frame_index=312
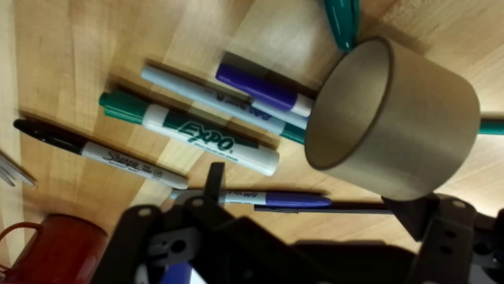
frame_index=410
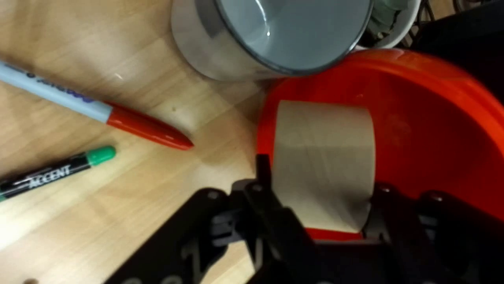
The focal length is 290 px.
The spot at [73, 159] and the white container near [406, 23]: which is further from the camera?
the white container near [406, 23]
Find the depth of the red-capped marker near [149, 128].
0.176 m
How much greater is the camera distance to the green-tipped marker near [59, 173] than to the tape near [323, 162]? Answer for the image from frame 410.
0.035 m
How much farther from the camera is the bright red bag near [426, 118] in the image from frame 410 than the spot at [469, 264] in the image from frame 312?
0.100 m
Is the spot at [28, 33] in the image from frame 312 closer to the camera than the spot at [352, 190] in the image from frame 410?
no
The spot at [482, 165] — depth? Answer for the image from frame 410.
0.162 m
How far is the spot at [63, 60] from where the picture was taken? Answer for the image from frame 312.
0.178 m
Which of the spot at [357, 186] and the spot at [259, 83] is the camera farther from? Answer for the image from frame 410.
the spot at [259, 83]
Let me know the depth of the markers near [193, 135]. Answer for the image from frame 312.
0.189 m
